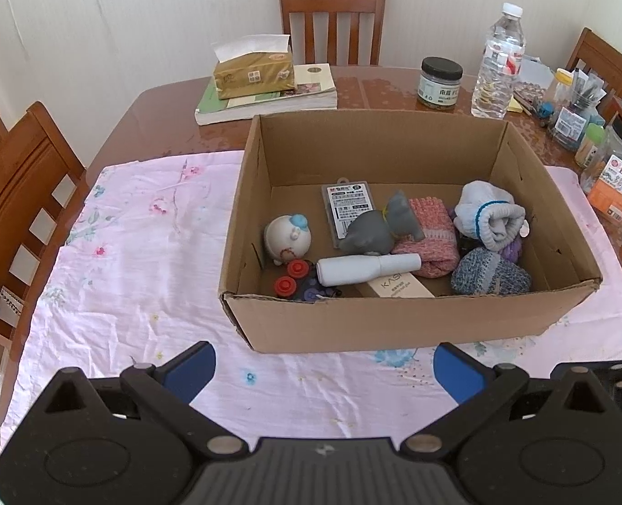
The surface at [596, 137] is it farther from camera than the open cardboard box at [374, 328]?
yes
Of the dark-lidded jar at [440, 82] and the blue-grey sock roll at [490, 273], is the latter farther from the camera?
no
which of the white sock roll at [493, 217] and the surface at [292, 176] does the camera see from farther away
Farther: the surface at [292, 176]
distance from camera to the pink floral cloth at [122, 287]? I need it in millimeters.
Roughly 337 millimeters from the viewpoint.
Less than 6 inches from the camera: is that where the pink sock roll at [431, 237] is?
no
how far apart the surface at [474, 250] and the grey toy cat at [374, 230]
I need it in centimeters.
It comes to 9.9 centimeters.
